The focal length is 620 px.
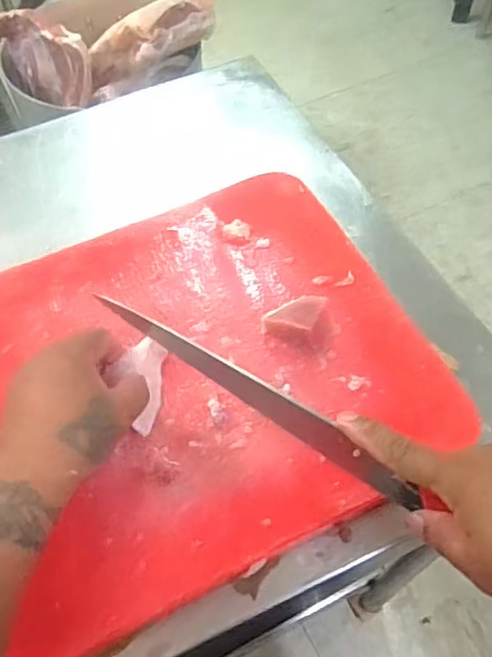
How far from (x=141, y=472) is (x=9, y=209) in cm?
39.5

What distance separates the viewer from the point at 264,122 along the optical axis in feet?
2.392

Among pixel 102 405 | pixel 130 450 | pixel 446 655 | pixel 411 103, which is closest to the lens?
pixel 102 405

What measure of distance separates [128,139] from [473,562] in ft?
1.961

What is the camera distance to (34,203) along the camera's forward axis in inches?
27.76

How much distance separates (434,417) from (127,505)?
245 millimetres

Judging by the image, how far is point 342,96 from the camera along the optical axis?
2.411 metres

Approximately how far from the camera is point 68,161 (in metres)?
0.721

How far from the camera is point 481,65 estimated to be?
243.7 cm

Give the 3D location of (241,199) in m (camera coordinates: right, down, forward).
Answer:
(-0.005, -0.130, 0.619)

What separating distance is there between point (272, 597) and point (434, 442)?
168mm

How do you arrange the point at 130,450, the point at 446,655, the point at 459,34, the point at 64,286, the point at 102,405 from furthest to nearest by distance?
the point at 459,34, the point at 446,655, the point at 64,286, the point at 130,450, the point at 102,405

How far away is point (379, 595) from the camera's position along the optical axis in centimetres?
122.8

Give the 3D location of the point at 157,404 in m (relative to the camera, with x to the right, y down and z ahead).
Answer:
(-0.071, 0.061, 0.492)

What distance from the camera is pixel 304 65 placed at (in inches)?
93.47

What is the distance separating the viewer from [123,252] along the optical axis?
0.587 m

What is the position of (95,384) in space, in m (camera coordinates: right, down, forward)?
(-0.104, 0.038, 0.419)

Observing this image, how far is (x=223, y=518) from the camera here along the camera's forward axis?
0.444 metres

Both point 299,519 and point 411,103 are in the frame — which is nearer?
point 299,519

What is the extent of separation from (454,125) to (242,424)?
1712 mm

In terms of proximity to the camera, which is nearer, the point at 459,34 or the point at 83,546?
the point at 83,546

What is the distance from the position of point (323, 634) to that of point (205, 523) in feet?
3.263

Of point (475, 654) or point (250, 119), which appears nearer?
point (250, 119)
